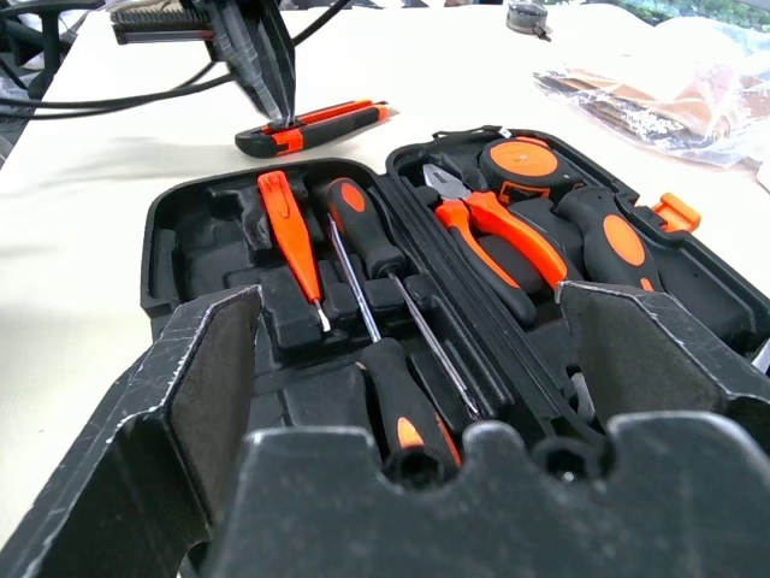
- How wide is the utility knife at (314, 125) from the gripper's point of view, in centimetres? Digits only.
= 2.8
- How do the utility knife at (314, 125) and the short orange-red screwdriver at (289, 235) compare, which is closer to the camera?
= short orange-red screwdriver
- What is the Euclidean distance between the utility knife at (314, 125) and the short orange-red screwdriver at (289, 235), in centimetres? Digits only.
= 16.3
